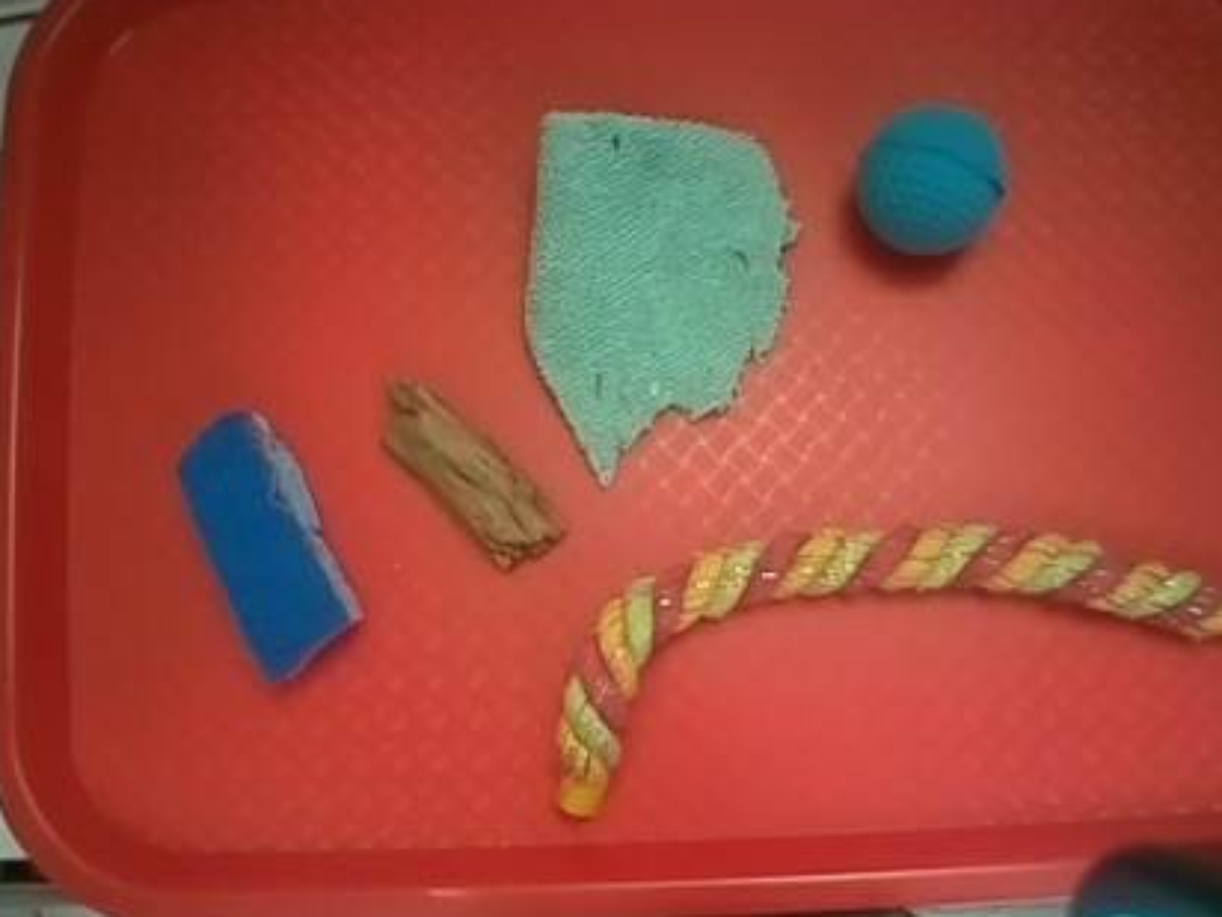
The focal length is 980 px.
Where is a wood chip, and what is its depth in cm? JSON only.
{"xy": [470, 476], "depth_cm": 26.3}
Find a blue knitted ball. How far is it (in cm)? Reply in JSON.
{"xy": [926, 176], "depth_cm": 25.3}
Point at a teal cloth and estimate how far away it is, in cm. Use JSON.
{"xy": [654, 286], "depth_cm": 27.2}
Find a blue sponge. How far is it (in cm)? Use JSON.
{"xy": [268, 547], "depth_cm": 25.7}
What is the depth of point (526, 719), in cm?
27.1
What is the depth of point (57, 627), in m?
0.271
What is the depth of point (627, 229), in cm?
26.8
